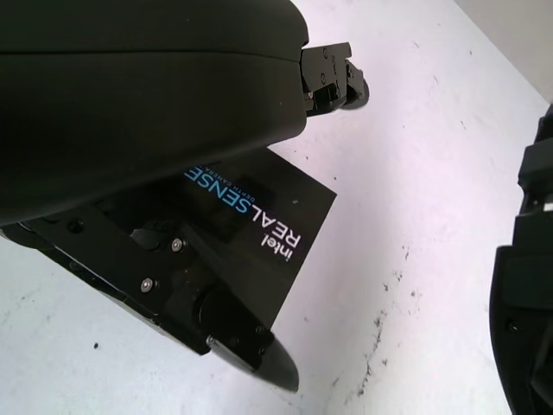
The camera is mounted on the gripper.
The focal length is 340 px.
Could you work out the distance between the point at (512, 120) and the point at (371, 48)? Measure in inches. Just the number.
8.7

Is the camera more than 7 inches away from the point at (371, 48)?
Yes

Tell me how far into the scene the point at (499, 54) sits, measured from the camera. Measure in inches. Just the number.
17.4

